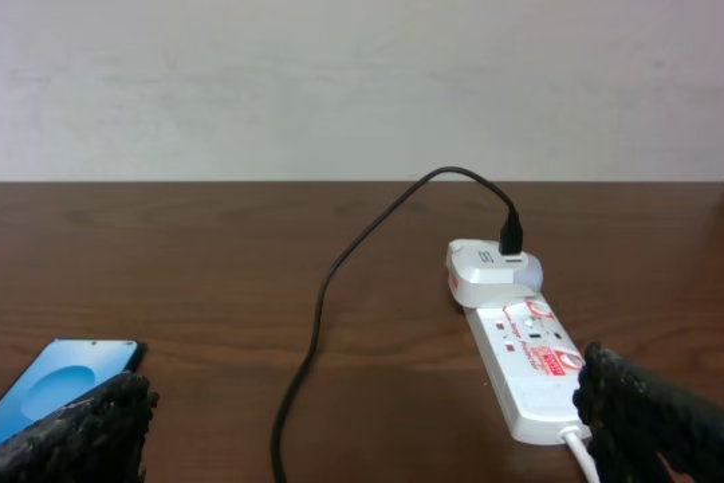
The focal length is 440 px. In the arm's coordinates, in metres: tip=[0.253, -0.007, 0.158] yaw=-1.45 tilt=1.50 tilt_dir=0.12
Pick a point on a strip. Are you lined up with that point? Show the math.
Strip: pixel (532, 368)
Where the gripper would land if it went straight down: below the image
Gap right in the image ≈ 0.123 m
Gap up in the image ≈ 0.145 m
Image right, in the arm's axes = (cos(yaw), sin(yaw)) = (cos(-1.45), sin(-1.45)) = (0.121, -0.993)
Image up, in the arm's axes = (-sin(yaw), cos(yaw)) = (0.993, 0.121)
Move = gap right * image right + gap up * image up = 0.123 * (0.121, -0.993) + 0.145 * (0.993, 0.121) = (0.159, -0.105) m
Goal = tip + move = (0.253, -0.007) + (0.159, -0.105) = (0.412, -0.112) m
Length of the move = sqrt(0.159^2 + (-0.105)^2) = 0.191 m
Lined up (within 0.02 m)? 0.191 >= 0.02, so no
